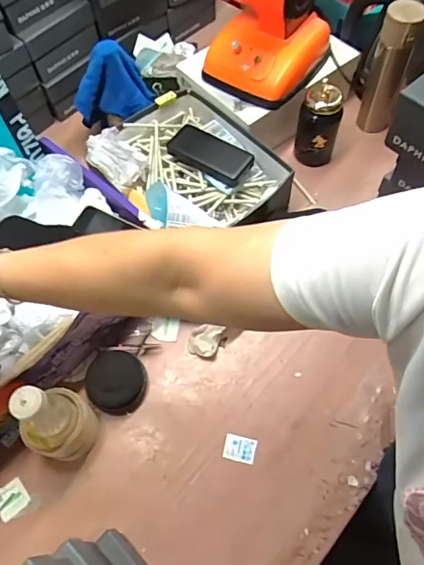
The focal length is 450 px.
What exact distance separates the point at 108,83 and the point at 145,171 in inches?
6.90

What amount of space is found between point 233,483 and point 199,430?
0.09 m

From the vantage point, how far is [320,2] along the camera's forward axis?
907 millimetres

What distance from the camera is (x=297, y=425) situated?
2.215 ft

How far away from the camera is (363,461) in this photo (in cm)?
64.2

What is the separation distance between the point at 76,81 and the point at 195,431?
761mm

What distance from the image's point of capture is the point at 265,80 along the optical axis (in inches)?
32.60

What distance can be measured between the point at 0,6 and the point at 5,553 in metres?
0.86

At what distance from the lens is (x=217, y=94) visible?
867 mm

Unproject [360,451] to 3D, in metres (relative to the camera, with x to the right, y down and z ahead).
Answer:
(0.214, 0.244, 0.650)

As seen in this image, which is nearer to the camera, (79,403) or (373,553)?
(79,403)

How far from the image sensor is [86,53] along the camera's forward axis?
3.115ft

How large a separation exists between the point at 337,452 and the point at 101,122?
0.74m

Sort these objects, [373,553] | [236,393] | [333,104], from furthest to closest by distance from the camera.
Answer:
[373,553] > [333,104] > [236,393]

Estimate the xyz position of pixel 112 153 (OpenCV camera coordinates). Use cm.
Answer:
(-17.5, -22.8, 80.5)

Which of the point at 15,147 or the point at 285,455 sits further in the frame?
the point at 15,147

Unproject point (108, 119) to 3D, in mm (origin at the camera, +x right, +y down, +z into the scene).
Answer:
(-204, -321, 899)

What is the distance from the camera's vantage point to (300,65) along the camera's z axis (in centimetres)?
84.2

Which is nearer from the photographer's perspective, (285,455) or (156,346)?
(285,455)

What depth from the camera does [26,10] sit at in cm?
83.4

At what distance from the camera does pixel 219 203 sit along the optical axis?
2.697 feet

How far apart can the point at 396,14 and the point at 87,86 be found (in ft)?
1.80

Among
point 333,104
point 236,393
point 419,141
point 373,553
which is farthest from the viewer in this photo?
point 373,553
